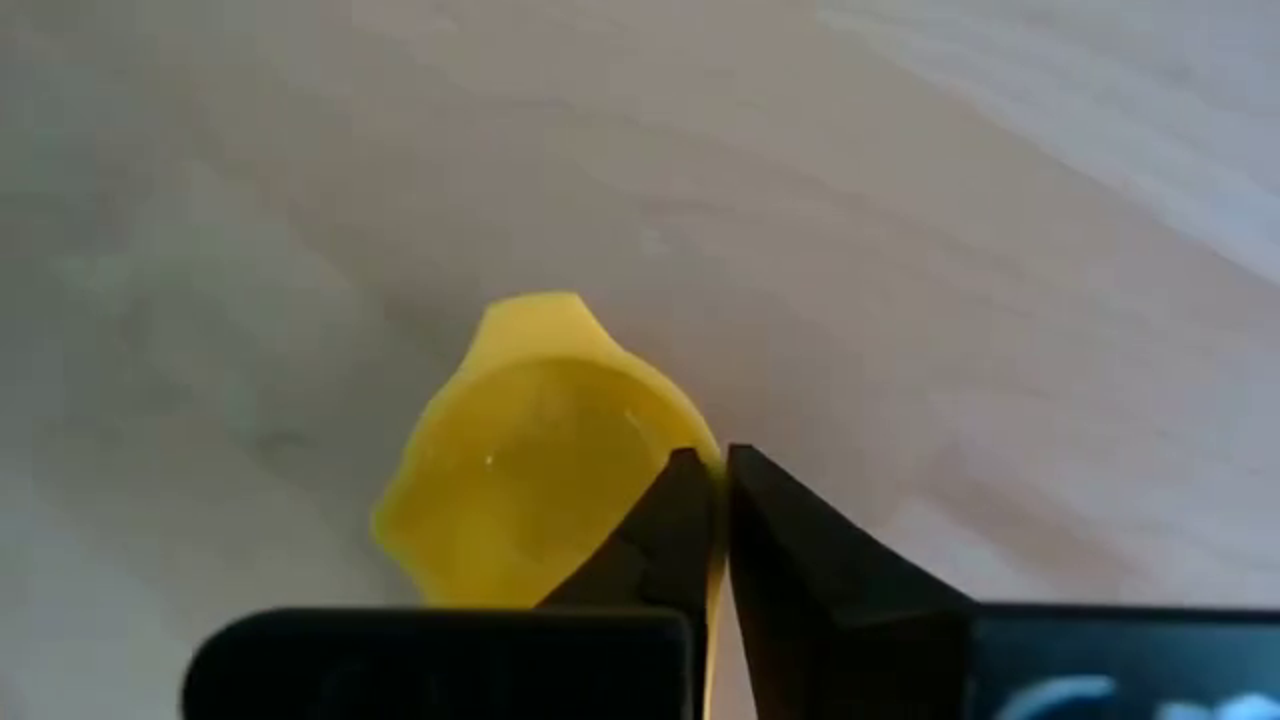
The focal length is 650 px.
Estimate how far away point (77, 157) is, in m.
0.16
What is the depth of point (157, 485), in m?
0.15
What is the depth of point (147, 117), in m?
0.16
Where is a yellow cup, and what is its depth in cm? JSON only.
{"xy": [557, 421], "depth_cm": 12.6}
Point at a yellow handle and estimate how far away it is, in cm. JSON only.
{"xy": [535, 327], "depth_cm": 12.7}
